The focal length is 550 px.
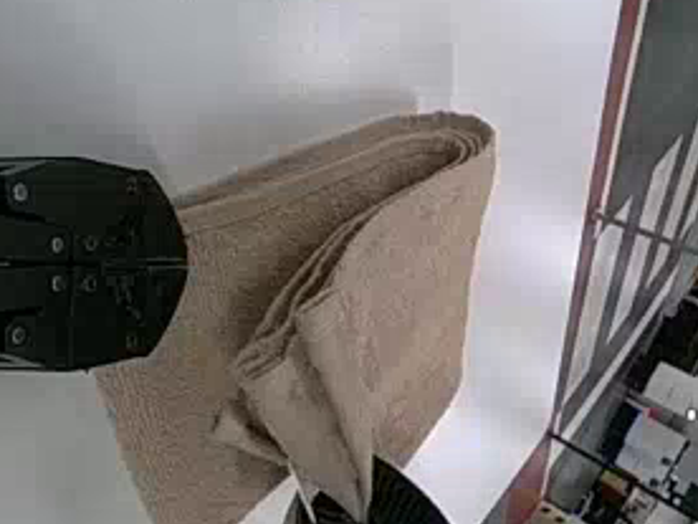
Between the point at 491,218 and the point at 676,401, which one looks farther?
the point at 676,401

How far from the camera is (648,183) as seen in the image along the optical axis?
398.4 centimetres

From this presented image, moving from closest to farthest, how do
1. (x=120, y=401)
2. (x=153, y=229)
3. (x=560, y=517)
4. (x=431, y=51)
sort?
(x=153, y=229)
(x=120, y=401)
(x=431, y=51)
(x=560, y=517)

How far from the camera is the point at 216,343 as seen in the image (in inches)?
8.99

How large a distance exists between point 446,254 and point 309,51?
12.0 centimetres

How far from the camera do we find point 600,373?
570.5 cm

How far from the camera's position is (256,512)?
330 mm

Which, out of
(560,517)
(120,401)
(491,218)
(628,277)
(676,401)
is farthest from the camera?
(676,401)

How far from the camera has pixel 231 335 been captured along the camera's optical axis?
231mm

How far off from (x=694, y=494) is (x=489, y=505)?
14.482 ft

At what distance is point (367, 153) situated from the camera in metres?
0.25

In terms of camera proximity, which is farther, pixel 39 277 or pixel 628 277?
pixel 628 277

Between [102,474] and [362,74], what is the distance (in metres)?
0.21

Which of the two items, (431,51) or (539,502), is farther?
(539,502)

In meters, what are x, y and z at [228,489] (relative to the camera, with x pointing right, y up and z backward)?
(-0.056, -0.107, -0.258)

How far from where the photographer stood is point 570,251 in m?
0.59

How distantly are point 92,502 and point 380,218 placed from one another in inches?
6.81

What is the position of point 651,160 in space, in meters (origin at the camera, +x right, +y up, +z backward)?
(2.132, 0.715, -3.765)

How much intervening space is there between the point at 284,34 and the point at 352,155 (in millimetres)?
58

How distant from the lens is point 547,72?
38.3 centimetres

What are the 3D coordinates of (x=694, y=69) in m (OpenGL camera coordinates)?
(2.390, 1.333, -3.673)

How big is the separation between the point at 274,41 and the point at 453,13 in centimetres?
11.8

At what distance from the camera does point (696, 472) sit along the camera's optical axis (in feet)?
25.34
